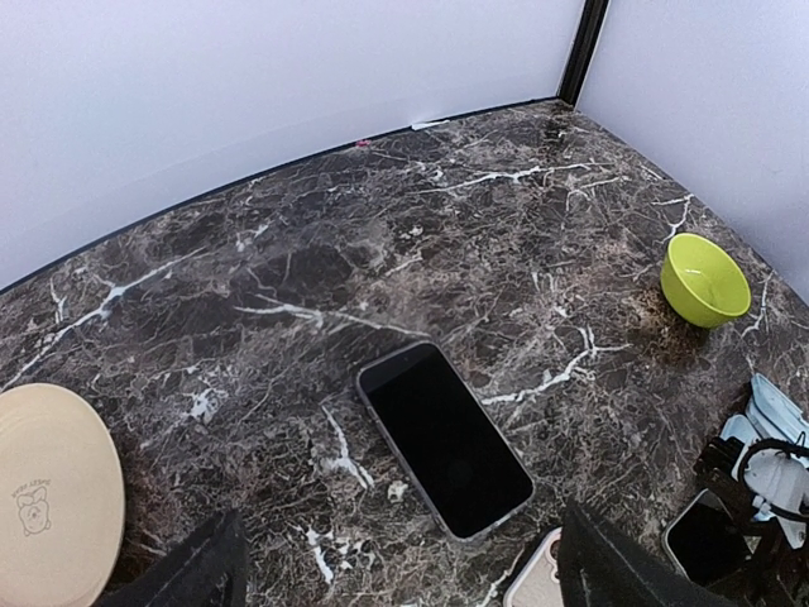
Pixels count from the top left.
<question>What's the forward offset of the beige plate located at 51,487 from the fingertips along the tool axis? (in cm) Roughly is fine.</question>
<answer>Roughly 10 cm ahead of the tips.</answer>
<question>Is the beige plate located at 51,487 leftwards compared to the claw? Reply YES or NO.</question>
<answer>YES.</answer>
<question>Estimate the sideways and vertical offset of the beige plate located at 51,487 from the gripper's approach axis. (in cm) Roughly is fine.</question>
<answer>It's 27 cm to the left and 14 cm down in the gripper's frame.</answer>
